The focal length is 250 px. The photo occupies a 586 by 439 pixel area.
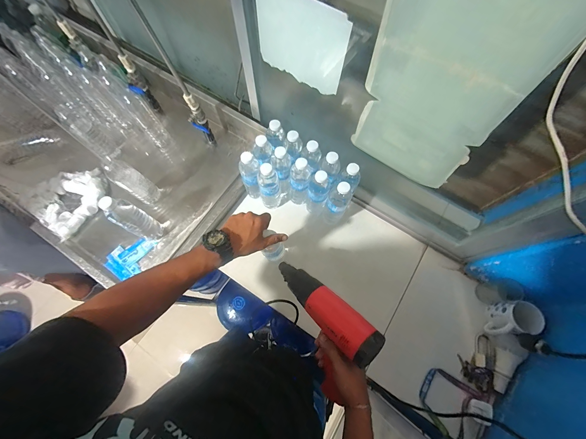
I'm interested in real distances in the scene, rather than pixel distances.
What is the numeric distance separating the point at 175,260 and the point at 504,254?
2.516 feet

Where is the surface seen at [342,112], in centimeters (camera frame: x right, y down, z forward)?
(13.8, -29.5, 69.7)

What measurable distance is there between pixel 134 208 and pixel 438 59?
0.703 meters

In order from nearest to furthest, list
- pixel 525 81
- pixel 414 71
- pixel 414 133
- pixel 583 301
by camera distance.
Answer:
pixel 525 81
pixel 414 71
pixel 414 133
pixel 583 301

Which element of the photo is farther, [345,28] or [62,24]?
[62,24]

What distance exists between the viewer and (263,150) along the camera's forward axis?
70.8 centimetres

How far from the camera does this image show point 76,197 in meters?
0.809

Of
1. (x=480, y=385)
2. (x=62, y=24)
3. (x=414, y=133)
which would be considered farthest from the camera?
(x=62, y=24)

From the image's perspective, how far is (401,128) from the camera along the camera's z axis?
0.534 metres

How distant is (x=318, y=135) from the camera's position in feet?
2.403

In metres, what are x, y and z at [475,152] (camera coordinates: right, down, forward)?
(0.577, -0.211, 0.800)

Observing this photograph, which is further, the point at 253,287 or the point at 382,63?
the point at 253,287

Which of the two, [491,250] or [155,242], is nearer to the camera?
[491,250]

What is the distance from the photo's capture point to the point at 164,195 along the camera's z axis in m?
0.800

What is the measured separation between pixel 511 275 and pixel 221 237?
73.8cm

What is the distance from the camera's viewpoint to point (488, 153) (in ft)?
2.550

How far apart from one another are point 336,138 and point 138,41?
33.62 inches

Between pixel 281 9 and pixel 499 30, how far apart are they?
35.9 centimetres

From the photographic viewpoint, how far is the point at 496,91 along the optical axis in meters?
0.379

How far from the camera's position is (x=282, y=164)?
712mm

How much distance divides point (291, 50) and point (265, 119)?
0.246 meters

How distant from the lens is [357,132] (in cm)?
61.6

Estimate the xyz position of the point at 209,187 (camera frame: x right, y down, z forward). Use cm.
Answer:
(-27.4, -10.6, 82.5)
